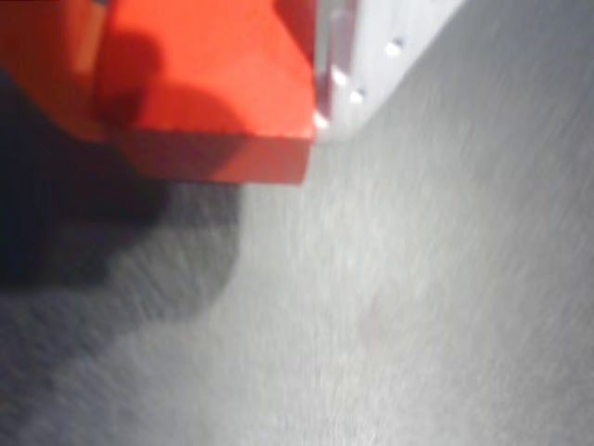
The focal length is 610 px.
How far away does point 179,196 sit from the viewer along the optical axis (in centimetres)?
13.4

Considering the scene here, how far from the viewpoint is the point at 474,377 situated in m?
0.14

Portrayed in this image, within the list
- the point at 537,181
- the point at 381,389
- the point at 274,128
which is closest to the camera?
the point at 274,128

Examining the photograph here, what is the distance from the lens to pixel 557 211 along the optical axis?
15.0 centimetres

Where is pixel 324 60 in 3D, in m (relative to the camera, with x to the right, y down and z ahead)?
(0.002, -0.039, 0.148)

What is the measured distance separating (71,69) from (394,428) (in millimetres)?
95

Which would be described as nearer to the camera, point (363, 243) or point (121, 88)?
point (121, 88)

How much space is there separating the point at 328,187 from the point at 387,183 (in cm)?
1.4

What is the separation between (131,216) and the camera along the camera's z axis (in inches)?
5.17

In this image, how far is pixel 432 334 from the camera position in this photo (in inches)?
5.34

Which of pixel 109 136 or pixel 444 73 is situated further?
pixel 444 73

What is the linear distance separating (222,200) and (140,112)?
46 mm

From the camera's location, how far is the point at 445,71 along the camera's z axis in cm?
15.4

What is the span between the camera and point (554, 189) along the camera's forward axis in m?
0.15

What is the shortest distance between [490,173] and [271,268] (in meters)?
0.06

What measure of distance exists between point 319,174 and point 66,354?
67mm

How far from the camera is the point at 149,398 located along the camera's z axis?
121 millimetres

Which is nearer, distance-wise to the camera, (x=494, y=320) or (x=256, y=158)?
(x=256, y=158)

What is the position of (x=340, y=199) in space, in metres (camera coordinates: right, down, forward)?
(0.005, -0.005, 0.140)

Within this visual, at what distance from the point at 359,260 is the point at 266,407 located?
38 millimetres

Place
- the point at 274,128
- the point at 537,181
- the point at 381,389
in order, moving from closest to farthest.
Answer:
the point at 274,128
the point at 381,389
the point at 537,181

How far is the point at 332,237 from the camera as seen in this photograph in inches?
5.42

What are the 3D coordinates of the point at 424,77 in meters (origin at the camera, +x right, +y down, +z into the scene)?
(0.027, -0.036, 0.152)
